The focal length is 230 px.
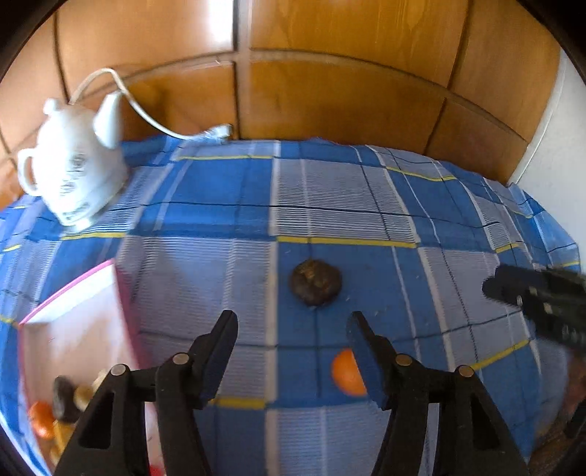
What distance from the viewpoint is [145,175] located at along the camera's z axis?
290 mm

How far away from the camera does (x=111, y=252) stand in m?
0.202

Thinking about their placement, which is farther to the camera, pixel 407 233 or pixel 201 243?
pixel 407 233

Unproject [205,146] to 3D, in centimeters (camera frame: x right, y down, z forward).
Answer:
(-14.8, -18.8, 33.5)

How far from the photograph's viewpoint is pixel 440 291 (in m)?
0.209

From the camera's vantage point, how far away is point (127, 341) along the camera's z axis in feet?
0.416

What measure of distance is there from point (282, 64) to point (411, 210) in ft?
0.992

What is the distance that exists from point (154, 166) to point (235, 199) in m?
0.189

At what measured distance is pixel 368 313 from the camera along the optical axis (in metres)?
0.194

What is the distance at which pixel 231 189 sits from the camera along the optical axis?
270 millimetres

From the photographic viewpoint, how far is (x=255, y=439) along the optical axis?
0.124m

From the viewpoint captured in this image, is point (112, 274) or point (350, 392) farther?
point (112, 274)

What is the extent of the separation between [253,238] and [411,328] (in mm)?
182

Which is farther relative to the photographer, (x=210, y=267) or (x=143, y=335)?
(x=210, y=267)

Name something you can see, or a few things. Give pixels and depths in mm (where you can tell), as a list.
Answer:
- white kettle (73, 175)
- pink-rimmed box (73, 293)
- orange (344, 375): 135 mm
- dark brown wrinkled fruit (315, 282): 184 mm

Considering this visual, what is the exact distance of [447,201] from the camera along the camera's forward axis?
30.4cm

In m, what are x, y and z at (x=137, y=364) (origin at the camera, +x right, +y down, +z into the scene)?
(-0.111, 0.079, 0.121)

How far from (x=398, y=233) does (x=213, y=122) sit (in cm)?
35.5
